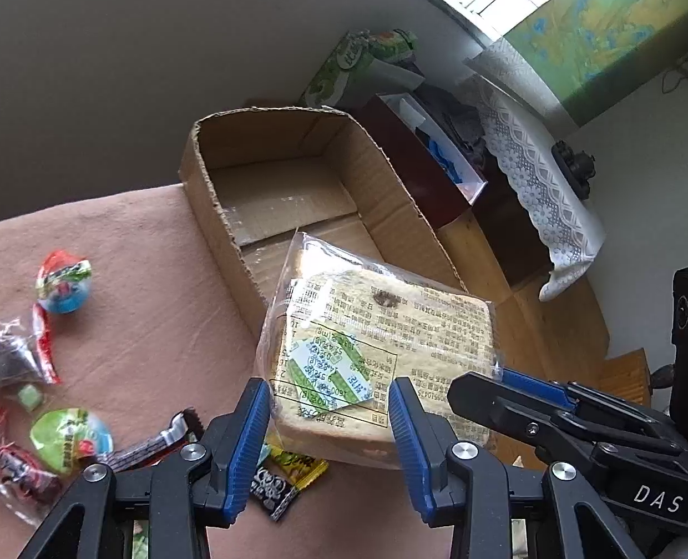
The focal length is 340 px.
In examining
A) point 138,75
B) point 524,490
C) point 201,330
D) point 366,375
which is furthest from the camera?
point 138,75

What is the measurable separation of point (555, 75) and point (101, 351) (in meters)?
1.544

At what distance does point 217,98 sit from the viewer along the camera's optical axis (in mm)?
658

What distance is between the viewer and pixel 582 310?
5.044 feet

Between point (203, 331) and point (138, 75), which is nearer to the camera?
point (203, 331)

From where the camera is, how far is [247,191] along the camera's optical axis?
0.905ft

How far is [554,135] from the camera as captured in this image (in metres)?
1.617

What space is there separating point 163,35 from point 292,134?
1.407 feet

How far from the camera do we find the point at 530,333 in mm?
1013

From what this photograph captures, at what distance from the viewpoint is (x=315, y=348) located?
12.7 centimetres

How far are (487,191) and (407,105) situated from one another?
71.3 centimetres

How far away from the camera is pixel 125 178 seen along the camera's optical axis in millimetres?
722

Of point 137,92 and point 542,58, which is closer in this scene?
point 137,92

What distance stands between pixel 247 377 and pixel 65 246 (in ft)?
0.529

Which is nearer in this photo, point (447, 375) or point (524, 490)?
point (524, 490)

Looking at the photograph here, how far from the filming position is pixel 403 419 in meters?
0.092

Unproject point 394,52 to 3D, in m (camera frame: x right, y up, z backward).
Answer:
(0.113, 0.495, -0.620)

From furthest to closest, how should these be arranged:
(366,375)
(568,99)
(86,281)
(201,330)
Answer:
(568,99)
(201,330)
(86,281)
(366,375)

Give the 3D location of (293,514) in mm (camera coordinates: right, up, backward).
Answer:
(-33, -161, -192)

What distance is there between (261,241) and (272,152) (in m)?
0.093

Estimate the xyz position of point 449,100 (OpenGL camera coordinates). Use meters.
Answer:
(0.315, 0.534, -0.886)

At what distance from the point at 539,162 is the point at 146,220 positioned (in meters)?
1.026

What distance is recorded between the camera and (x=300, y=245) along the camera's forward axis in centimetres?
14.9
